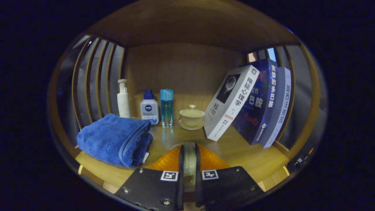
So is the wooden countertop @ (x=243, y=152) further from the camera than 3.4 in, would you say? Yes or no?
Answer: Yes
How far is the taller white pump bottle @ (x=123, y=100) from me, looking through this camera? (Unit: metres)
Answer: 0.257 m
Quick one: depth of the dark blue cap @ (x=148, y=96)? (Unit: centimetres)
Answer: 27.6 cm
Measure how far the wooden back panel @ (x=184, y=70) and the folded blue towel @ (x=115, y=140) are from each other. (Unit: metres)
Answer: 0.323 m
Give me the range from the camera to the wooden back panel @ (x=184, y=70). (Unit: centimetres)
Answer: 32.5 cm
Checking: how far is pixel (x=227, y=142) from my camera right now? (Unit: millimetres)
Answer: 227 mm
